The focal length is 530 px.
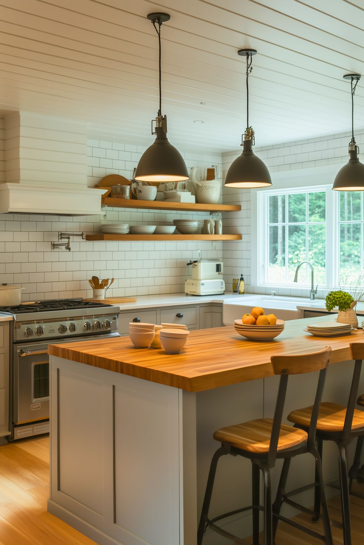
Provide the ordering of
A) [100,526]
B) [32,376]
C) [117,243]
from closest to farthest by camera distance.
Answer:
[100,526]
[32,376]
[117,243]

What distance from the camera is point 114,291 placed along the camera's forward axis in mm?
5719

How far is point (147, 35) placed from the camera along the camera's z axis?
2926 mm

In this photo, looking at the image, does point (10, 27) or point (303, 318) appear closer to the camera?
point (10, 27)

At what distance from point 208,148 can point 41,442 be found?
3760mm

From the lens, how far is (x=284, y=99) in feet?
13.8

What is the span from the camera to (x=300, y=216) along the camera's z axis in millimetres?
5914

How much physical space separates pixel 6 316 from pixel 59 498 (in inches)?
65.0

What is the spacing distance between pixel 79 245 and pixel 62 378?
2652 mm

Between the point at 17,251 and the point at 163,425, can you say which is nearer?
the point at 163,425

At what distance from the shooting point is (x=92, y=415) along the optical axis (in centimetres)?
268

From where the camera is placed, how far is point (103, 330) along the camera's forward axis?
186 inches

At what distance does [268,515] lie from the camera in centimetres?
213

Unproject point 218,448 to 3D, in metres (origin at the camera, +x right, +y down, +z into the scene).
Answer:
(0.16, 0.76, 2.29)

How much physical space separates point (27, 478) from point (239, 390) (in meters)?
1.74

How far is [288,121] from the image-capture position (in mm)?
4922

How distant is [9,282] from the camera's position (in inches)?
193

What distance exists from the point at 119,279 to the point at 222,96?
7.92 ft

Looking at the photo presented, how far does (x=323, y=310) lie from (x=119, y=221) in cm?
235

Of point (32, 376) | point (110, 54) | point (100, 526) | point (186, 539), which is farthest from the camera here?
point (32, 376)

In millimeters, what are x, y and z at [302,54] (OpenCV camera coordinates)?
(745, -1346, 3268)

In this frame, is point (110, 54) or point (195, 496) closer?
point (195, 496)

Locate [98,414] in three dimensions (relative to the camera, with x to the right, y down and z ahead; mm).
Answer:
(-417, 707, 2643)
